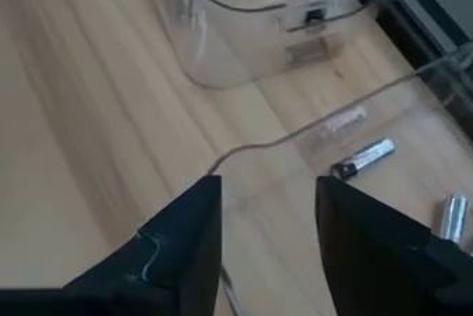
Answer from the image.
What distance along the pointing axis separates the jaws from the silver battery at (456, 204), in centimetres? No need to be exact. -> 18cm.
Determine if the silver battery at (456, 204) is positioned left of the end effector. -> Nope.
